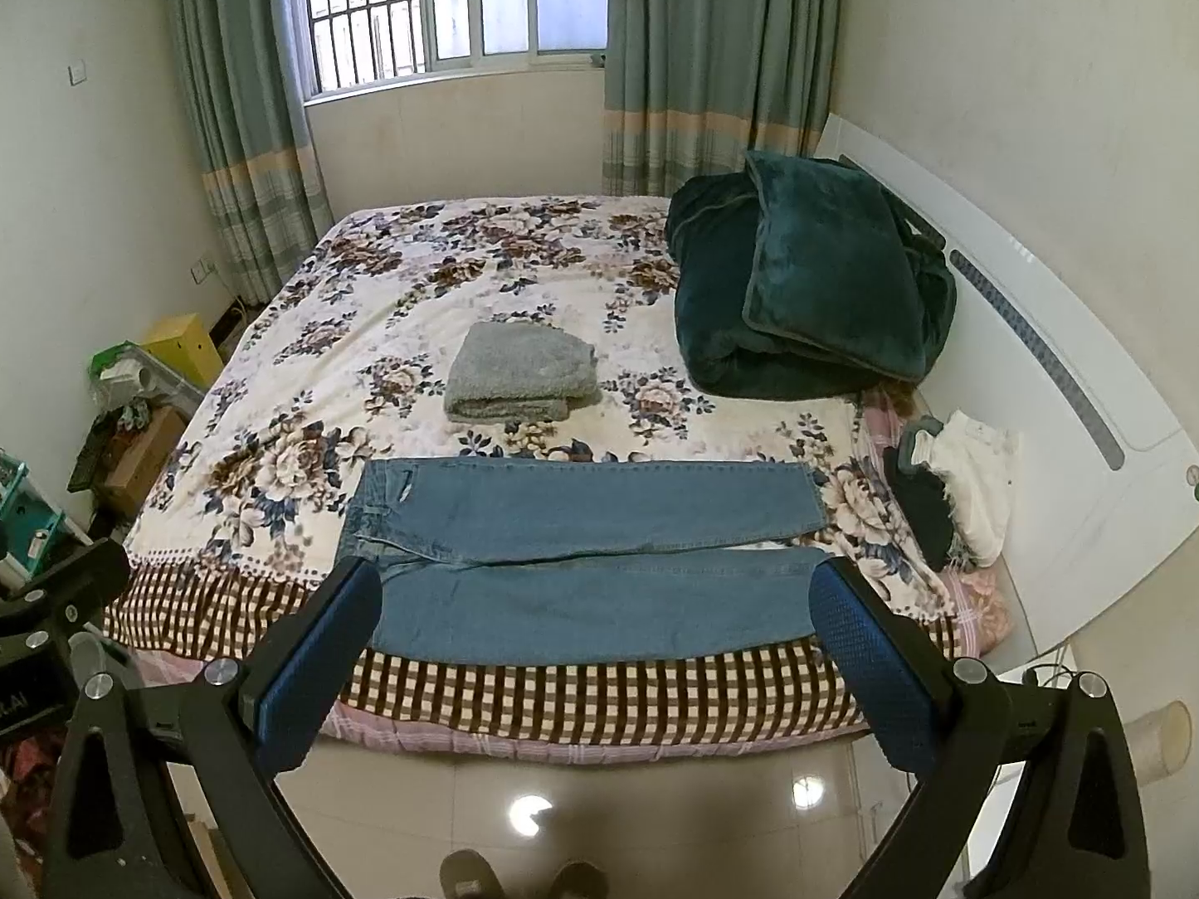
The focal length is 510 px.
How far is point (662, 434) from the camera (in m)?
0.986
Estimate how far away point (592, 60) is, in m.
1.628
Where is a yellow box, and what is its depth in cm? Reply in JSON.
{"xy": [177, 342], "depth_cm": 145.1}
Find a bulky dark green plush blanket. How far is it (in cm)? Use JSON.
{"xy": [808, 289], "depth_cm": 89.2}
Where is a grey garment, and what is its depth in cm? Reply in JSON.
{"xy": [523, 371], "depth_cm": 99.0}
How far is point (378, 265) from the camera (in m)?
1.438
